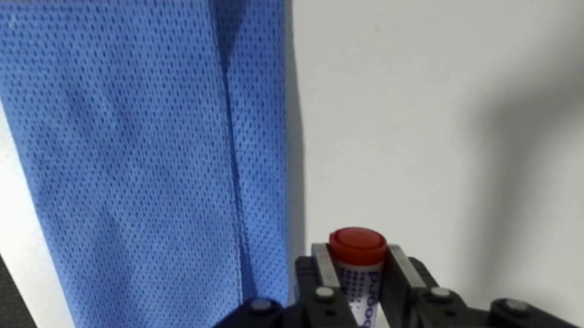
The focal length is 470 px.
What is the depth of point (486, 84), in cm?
21.4
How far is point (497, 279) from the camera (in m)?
0.27
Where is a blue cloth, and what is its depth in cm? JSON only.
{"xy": [139, 74], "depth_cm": 20.7}
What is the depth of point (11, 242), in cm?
27.3
